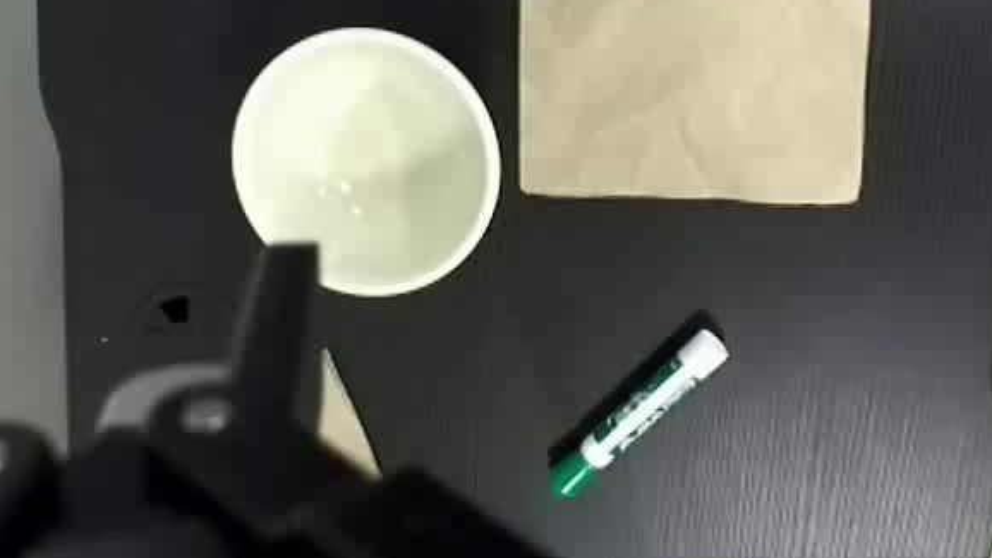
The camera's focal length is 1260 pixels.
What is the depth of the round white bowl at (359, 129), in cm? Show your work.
Physical size ≈ 12.8 cm
Edge pixels: (258, 77), (477, 243)
Apparent size = sqrt((477 - 258)^2 + (243 - 77)^2) = 275 px
Distance from the camera = focal length * physical size / apparent size = 1260 * 12.8 / 275 = 58.6 cm
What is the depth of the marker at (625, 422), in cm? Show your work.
Physical size ≈ 12.2 cm
Edge pixels: (551, 489), (718, 341)
Apparent size = sqrt((718 - 551)^2 + (489 - 341)^2) = 223 px
Distance from the camera = focal length * physical size / apparent size = 1260 * 12.2 / 223 = 68.9 cm
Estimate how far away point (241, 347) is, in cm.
12.9
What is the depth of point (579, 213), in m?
0.644
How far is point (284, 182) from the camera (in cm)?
62.8
